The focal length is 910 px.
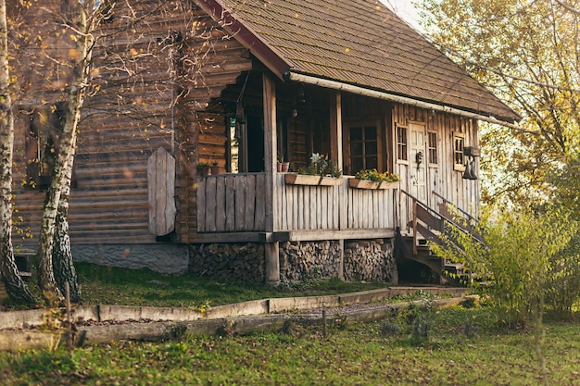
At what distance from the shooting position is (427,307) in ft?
45.2

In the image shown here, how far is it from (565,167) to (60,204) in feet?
28.3

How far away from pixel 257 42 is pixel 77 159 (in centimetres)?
526

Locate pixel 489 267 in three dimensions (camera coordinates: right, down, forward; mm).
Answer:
(2963, 1100, 13547)

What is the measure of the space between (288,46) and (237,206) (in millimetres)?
3183

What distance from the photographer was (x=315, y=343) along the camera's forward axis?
1152 centimetres

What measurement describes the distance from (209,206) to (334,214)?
105 inches

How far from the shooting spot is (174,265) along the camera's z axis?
18.0m

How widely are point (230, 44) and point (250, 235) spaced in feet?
11.8

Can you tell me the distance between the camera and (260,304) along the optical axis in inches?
566

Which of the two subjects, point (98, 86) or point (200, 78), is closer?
point (98, 86)

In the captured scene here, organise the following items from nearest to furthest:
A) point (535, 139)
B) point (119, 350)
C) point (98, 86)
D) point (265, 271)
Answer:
point (119, 350) → point (98, 86) → point (265, 271) → point (535, 139)

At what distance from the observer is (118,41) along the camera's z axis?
18547mm

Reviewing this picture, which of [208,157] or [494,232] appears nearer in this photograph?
[494,232]

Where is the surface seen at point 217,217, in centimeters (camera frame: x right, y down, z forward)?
(-138, 46, 1734)

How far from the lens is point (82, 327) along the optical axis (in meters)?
10.4

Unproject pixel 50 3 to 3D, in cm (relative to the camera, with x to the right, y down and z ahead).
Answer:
(-510, -404, 1942)

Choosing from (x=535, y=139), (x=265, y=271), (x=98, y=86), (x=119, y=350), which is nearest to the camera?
(x=119, y=350)

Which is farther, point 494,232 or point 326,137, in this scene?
point 326,137

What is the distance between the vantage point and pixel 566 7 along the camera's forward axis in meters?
11.5

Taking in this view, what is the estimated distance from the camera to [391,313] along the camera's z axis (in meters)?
14.5

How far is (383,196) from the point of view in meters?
20.3

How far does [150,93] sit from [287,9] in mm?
3853
